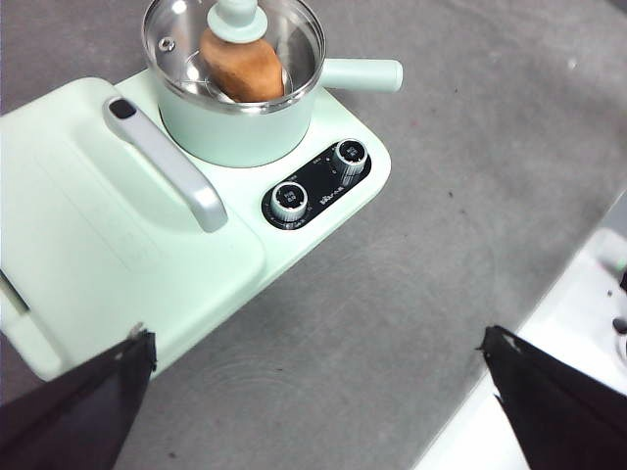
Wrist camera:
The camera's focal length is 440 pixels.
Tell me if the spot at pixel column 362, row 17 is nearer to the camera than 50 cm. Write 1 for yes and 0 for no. 0
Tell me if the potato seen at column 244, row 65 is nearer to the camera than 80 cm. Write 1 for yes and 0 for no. 1
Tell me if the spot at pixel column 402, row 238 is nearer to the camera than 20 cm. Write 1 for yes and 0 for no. 0
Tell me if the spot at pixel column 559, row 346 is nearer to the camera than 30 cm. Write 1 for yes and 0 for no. 0
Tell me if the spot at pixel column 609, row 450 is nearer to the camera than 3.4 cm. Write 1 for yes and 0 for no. 0
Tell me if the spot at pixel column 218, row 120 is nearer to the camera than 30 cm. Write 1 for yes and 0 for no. 0
